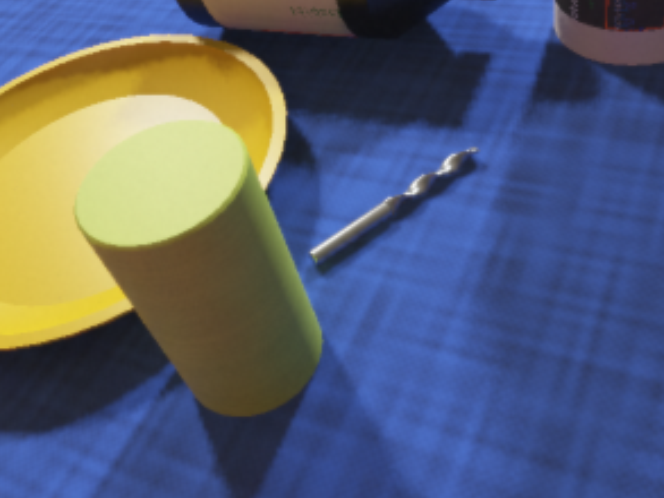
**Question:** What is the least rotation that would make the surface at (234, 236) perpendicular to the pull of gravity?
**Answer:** 90°

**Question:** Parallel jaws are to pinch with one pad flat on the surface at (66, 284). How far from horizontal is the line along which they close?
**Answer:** 90°

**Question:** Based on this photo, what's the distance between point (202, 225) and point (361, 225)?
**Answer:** 9.4 centimeters

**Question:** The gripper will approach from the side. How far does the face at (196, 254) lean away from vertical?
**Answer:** 0°

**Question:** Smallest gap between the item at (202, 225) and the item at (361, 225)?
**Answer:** 1.4 centimeters

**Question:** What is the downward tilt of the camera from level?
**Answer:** 48°

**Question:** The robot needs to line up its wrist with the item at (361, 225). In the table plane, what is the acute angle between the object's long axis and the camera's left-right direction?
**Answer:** 34°

